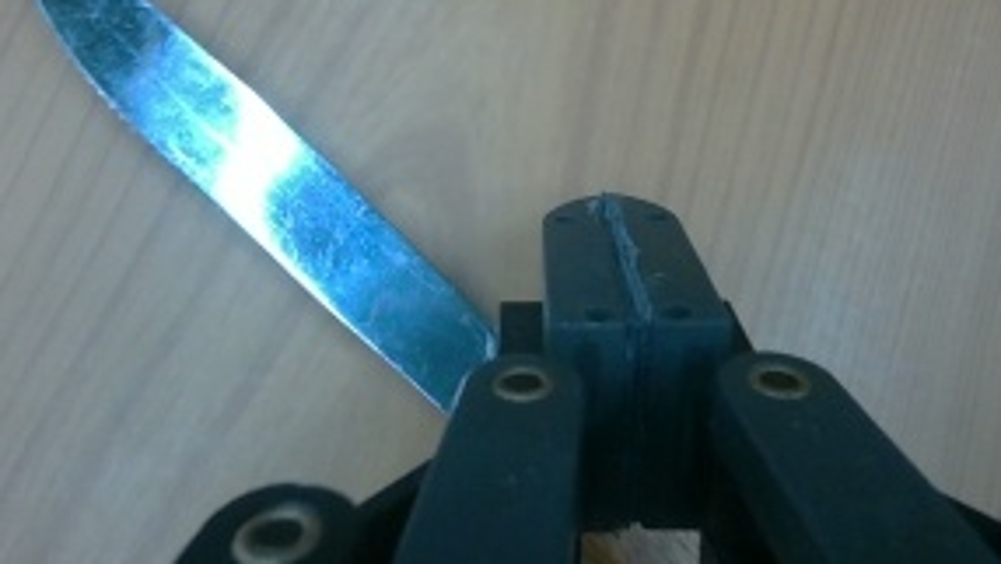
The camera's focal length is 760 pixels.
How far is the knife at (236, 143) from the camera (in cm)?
11.3
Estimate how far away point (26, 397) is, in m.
0.109
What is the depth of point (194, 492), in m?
0.108
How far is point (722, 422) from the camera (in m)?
0.068
